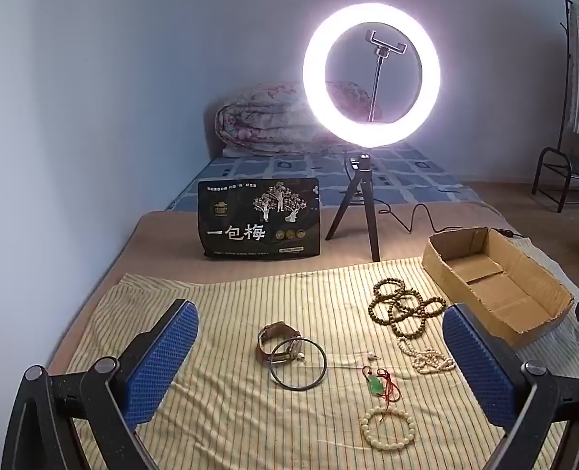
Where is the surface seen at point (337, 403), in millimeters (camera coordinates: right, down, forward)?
(51, 198, 303)

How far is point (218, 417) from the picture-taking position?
0.292 metres

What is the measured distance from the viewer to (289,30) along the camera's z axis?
4.548 feet

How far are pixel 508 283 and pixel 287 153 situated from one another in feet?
3.497

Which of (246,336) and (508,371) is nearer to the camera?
(508,371)

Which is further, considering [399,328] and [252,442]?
[399,328]

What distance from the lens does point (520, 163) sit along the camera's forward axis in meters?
1.728

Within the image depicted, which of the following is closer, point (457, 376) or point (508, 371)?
point (508, 371)

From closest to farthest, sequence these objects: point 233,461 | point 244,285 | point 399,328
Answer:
point 233,461 < point 399,328 < point 244,285

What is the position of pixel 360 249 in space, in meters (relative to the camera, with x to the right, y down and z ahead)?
(0.145, 0.030, 0.595)

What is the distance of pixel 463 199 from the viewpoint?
80.5 centimetres

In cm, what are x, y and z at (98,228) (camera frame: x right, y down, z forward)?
(-40.6, -0.8, 53.1)

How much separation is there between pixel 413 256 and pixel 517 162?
6.536ft

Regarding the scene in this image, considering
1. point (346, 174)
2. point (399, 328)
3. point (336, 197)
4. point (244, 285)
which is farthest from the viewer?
point (346, 174)

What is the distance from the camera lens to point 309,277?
516 millimetres

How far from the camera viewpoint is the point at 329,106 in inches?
17.21

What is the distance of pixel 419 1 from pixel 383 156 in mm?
1114

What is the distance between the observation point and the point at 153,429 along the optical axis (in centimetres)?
26.9

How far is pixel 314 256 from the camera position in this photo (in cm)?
58.3

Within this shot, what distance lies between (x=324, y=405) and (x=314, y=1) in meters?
1.823

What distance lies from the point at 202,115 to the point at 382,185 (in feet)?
2.600

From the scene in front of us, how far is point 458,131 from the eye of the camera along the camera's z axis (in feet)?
5.506

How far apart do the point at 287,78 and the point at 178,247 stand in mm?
1299
